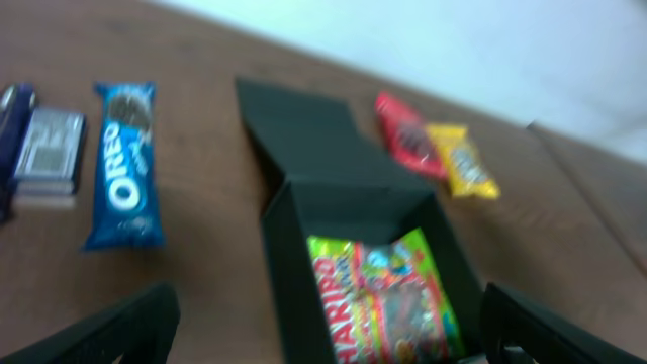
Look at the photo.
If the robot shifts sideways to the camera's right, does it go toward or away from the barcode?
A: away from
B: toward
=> A: away from
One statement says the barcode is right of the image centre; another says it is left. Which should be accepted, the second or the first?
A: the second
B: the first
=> A: the second
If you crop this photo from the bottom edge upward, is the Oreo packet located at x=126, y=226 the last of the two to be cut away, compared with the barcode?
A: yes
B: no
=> B: no
